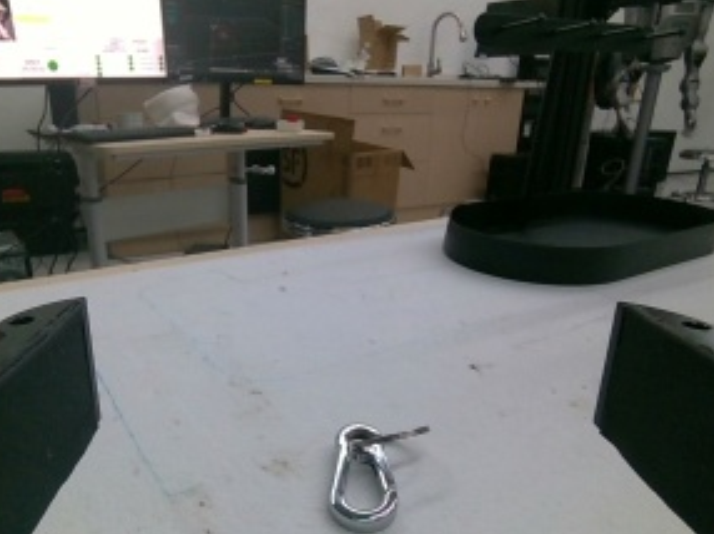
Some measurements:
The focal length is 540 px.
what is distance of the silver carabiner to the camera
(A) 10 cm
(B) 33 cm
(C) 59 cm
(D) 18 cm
D
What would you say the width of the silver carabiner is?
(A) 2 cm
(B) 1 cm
A
